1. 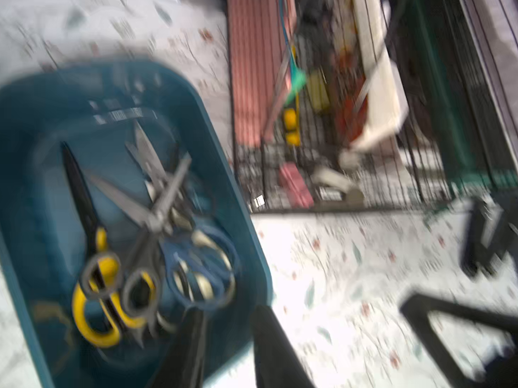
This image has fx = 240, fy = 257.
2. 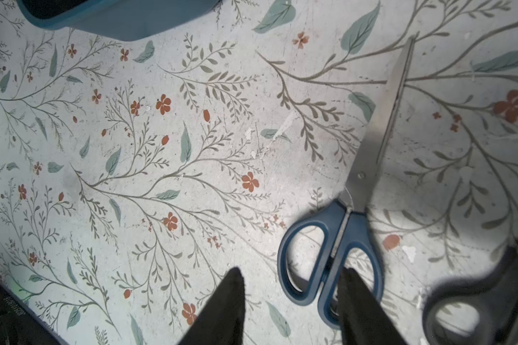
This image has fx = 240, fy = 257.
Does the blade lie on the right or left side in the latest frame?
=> Right.
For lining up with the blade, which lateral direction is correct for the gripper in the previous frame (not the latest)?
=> Left.
